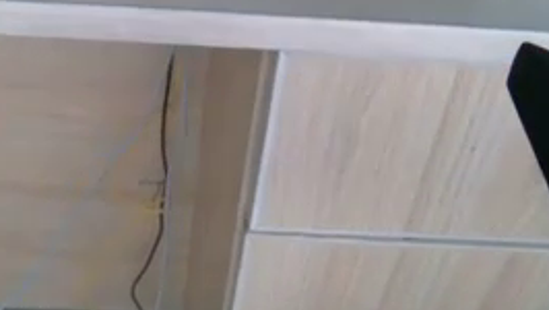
The camera is separated from the spot at pixel (54, 263) by 117 centimetres.
The estimated distance from the spot at pixel (29, 54) to the spot at pixel (65, 265) is 44 centimetres.
Of the spot at pixel (77, 234) and the spot at pixel (29, 54), nearest the camera position is the spot at pixel (29, 54).
The spot at pixel (483, 230) sits 44 centimetres from the camera.
Along the camera's viewing axis, the spot at pixel (65, 265) is 118 centimetres out.
The spot at pixel (87, 139) appears at a camera distance of 98 centimetres.
